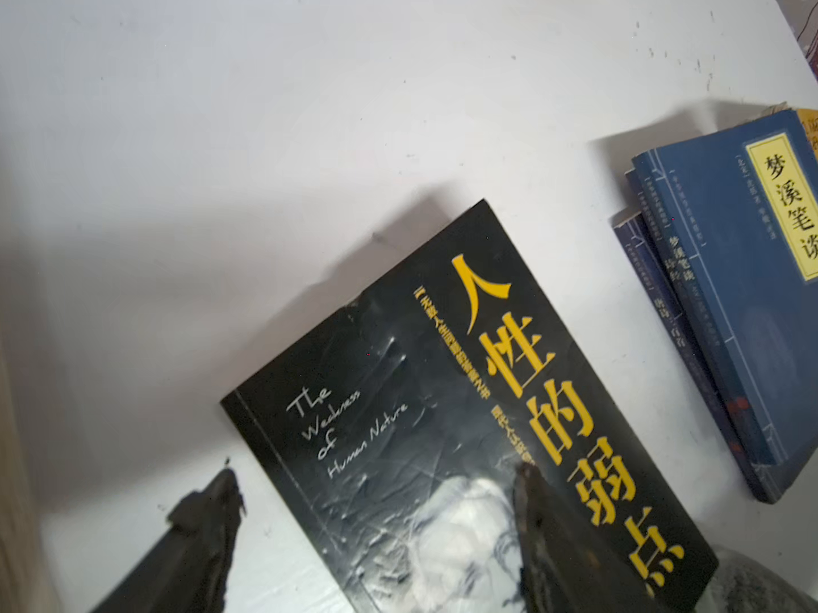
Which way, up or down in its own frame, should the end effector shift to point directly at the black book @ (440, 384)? down
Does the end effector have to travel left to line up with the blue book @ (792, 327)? nope
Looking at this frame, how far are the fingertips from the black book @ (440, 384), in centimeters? around 8.0 centimeters
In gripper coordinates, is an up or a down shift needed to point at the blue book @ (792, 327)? down
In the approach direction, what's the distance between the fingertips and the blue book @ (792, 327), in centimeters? around 13.5 centimeters
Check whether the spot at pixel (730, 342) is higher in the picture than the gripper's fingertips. yep
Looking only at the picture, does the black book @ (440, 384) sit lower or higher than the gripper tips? higher
